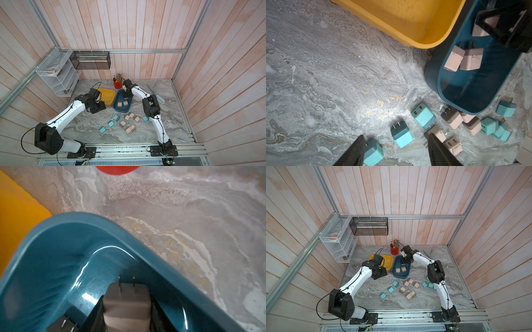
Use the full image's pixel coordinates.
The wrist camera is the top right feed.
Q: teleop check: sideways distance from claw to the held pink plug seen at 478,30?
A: 17.9 centimetres right
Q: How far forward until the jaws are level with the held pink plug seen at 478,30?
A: 16.9 centimetres
